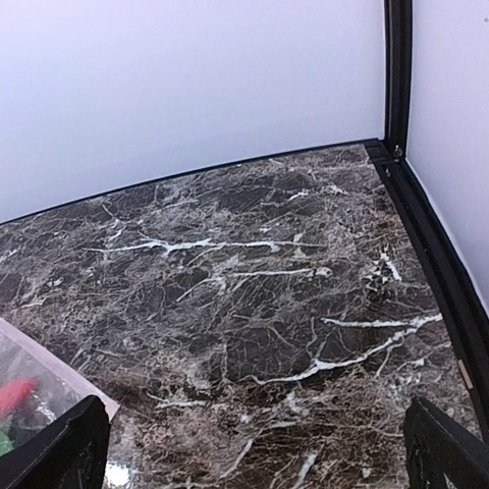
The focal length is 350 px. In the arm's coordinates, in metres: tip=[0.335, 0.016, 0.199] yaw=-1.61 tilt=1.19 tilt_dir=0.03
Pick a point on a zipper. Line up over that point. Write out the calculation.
Zipper: pixel (47, 359)
Going straight down, the gripper lands at: (300, 472)
Error right in the image ≈ -0.281 m
Error up in the image ≈ 0.106 m
Image right, in the arm's axes = (cos(yaw), sin(yaw)) = (cos(-1.61), sin(-1.61)) = (-0.039, -0.999)
Image up, in the arm's axes = (-sin(yaw), cos(yaw)) = (0.999, -0.039)
Move = error right · image right + error up · image up = -0.281 · (-0.039, -0.999) + 0.106 · (0.999, -0.039) = (0.117, 0.277) m
Target = tip + move = (0.335, 0.016) + (0.117, 0.277) = (0.452, 0.293) m
Length of the move = √(0.117² + 0.277²) = 0.301 m
Lined up before the move (within 0.02 m)? 0.301 ≥ 0.02, so no
